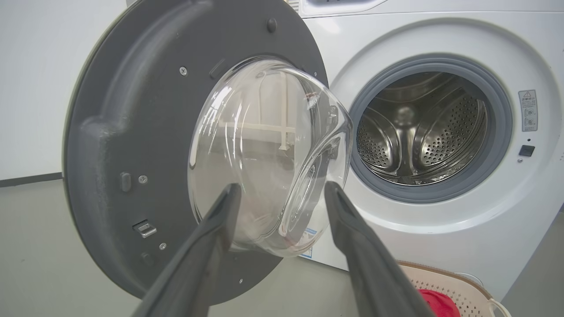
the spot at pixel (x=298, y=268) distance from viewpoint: 69.1cm
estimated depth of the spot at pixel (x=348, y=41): 47.7cm
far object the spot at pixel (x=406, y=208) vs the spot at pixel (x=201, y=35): The spot at pixel (x=406, y=208)
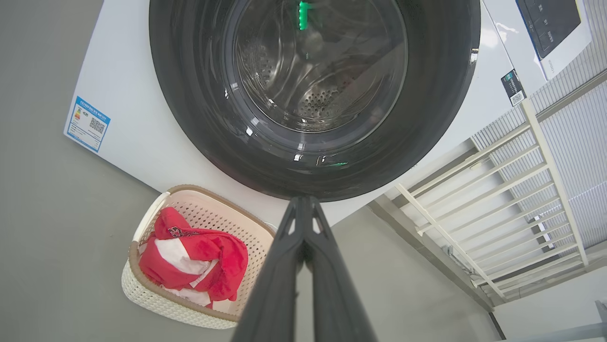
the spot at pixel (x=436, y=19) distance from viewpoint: 32.1cm
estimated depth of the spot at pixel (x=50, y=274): 34.6cm
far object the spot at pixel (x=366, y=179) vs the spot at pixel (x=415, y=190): The spot at pixel (x=415, y=190)
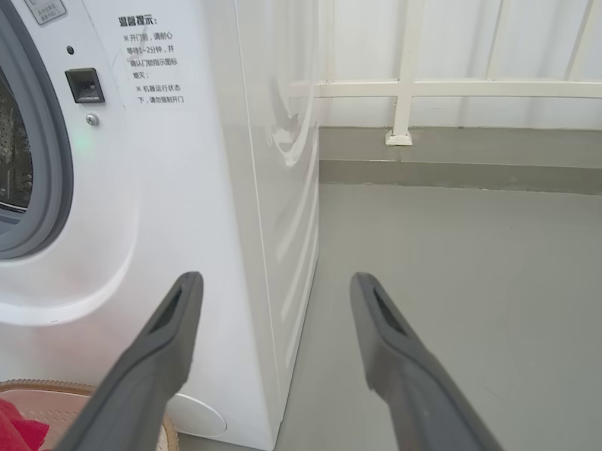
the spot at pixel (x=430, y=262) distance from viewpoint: 82.7cm
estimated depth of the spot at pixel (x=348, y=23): 109.8cm
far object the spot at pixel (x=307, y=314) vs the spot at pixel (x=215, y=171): The spot at pixel (x=307, y=314)
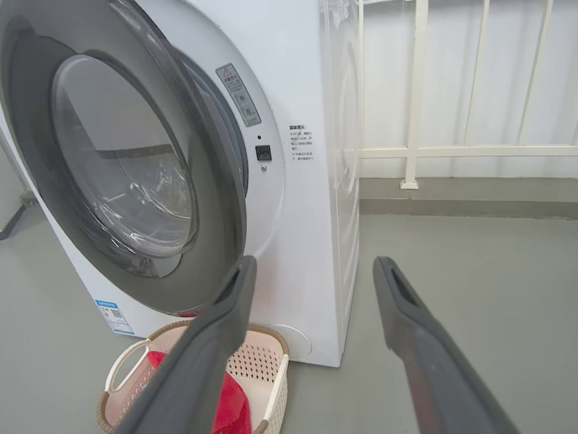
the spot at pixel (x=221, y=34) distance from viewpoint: 38.7cm
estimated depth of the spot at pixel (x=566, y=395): 48.9cm
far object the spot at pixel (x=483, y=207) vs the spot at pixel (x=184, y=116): The spot at pixel (x=483, y=207)
